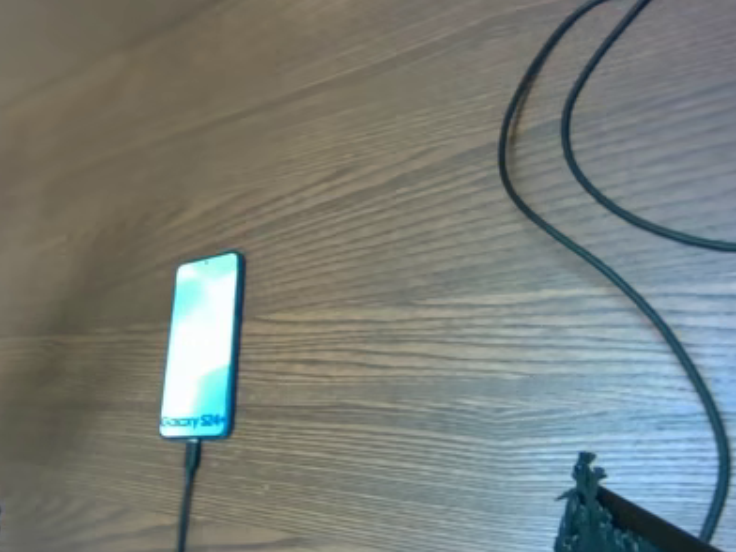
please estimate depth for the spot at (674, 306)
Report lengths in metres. 0.363 m
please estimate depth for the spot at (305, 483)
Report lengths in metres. 0.425 m
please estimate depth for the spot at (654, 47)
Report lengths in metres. 0.422 m
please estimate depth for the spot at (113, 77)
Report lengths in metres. 0.732 m
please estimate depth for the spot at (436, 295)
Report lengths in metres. 0.429 m
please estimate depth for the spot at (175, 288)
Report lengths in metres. 0.548 m
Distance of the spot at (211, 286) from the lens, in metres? 0.520 m
